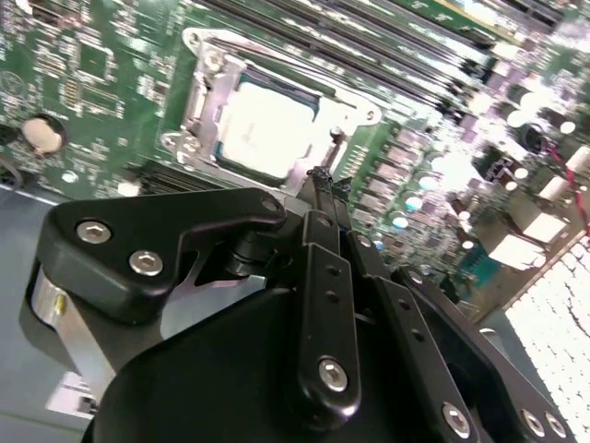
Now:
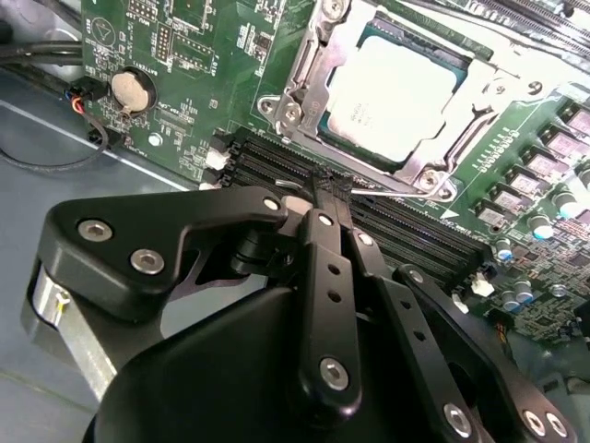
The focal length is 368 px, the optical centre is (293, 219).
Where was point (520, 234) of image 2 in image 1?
[387, 227]
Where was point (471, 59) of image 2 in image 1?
[320, 96]
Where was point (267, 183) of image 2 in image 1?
hidden
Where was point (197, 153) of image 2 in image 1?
[111, 186]
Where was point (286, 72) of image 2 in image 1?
[181, 112]
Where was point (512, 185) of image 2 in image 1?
[370, 188]
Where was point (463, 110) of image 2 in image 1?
[323, 134]
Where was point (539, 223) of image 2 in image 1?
[396, 216]
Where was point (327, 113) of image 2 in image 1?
[220, 143]
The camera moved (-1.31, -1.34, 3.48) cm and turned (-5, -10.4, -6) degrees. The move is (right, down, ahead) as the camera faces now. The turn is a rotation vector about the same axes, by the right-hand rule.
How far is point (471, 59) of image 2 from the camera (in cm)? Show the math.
In image 1: (320, 96)
Lens distortion: small
Corrected for the turn = (320, 96) rotated by (5, 10.4, 6) degrees = (407, 62)
Shift in x = 407 - 471 = -64 px
Pixels from centre = 407 - 293 = 114 px
Depth = (focal length * move right - pixels from centre * move ahead) / shift = (368 * (-1.31) - 114 * 3.48) / (-64) = (-482.08 - 396.72) / (-64) = -878.8 / (-64) = 13.7 cm
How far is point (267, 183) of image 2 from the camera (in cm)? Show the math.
In image 1: hidden, so can't triangulate
Depth: about 19.4 cm
